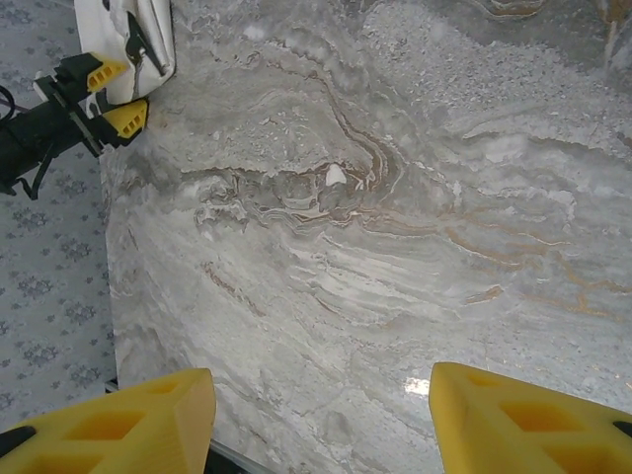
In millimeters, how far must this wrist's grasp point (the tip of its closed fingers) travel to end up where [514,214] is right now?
187

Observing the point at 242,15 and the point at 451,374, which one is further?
the point at 242,15

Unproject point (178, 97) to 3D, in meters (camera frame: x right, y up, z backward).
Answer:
(-0.174, 0.176, -0.481)

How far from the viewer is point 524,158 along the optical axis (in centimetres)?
22.5

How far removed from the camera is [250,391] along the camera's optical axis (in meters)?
0.416

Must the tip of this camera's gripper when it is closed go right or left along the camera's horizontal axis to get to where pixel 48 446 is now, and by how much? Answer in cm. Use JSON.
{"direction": "left", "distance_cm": 4.3}

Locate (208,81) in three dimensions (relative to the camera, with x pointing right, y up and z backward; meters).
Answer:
(-0.123, 0.177, -0.434)

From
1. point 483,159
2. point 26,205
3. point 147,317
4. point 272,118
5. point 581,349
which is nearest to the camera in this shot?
point 581,349

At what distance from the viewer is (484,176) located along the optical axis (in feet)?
0.791

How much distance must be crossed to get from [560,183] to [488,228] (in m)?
0.047

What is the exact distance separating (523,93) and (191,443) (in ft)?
0.792

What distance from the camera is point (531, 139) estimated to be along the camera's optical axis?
8.74 inches

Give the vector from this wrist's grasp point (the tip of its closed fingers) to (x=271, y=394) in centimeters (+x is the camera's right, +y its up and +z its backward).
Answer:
(-4.8, -12.5, -30.0)

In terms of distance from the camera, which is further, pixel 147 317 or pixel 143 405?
pixel 147 317

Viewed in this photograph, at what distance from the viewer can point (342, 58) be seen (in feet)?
1.014

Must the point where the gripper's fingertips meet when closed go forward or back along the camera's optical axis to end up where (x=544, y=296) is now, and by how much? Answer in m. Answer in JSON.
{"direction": "forward", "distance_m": 0.129}

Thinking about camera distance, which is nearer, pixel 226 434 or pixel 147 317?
pixel 226 434

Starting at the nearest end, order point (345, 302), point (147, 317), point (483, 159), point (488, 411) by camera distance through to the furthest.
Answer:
point (488, 411), point (483, 159), point (345, 302), point (147, 317)

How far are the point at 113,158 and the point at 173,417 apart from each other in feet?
2.155

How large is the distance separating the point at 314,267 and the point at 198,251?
0.622ft

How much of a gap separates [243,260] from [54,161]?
0.497m

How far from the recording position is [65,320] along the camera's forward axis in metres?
0.677

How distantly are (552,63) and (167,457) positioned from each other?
0.254 meters

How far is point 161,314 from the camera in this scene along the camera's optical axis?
0.544 metres

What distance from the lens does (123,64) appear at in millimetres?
476

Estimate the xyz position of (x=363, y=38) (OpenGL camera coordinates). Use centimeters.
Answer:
(3.6, 15.3, -29.4)

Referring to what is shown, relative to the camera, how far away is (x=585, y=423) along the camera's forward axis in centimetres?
6.3
